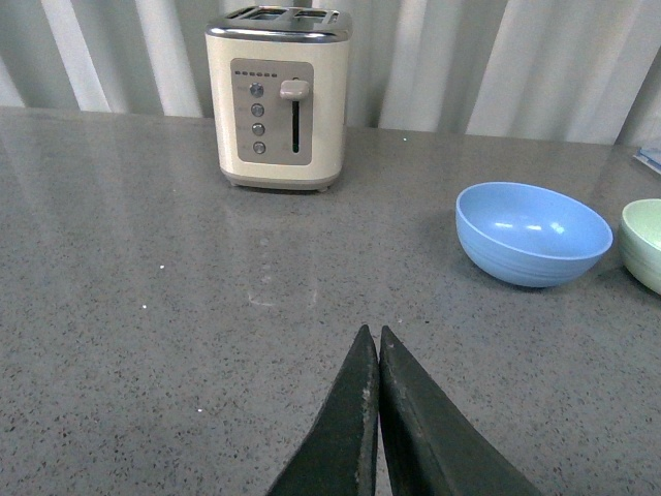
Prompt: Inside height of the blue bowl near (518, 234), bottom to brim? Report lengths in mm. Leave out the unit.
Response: 45

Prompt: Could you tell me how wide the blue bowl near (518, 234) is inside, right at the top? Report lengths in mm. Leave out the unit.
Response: 124

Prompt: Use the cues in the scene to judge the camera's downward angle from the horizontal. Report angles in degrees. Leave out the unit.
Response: 34

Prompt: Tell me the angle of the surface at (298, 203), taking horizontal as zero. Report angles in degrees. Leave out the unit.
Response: 0

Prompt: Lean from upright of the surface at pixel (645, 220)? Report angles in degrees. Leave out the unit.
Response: 31

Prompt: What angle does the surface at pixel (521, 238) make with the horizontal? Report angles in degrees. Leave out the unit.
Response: 17

